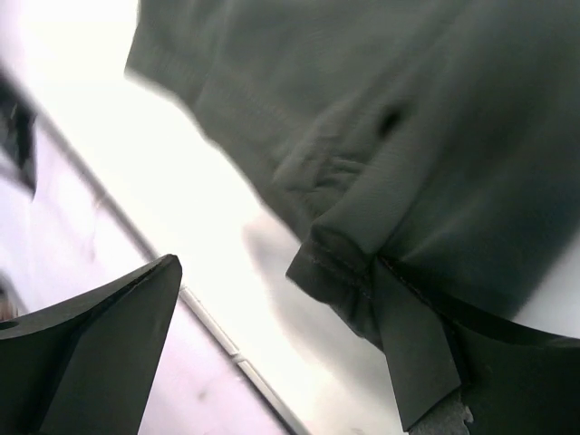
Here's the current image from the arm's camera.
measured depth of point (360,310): 156 mm
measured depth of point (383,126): 129 mm
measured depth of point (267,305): 206 mm
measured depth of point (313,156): 147 mm
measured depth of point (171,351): 303 mm
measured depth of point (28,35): 259 mm
